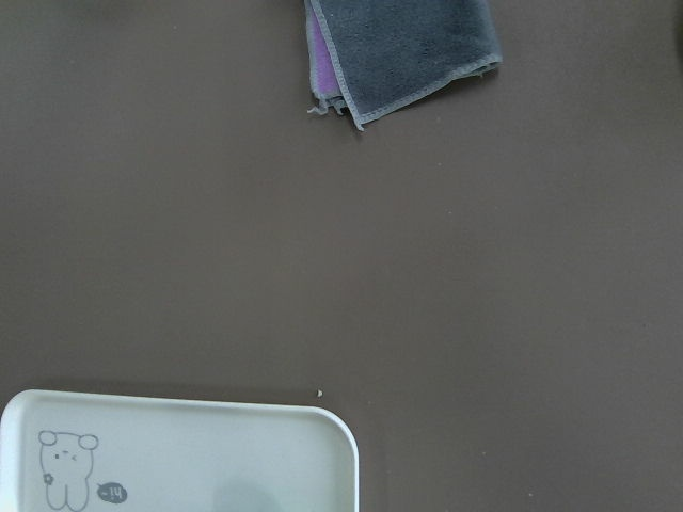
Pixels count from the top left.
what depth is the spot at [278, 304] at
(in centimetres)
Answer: 36.4 cm
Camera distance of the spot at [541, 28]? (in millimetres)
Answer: 325 mm
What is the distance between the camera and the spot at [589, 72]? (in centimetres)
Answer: 31.6 cm
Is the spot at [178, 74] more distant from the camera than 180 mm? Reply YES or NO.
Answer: YES
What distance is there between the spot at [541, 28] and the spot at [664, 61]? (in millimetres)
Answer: 77 mm
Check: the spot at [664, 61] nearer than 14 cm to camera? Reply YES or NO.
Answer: NO
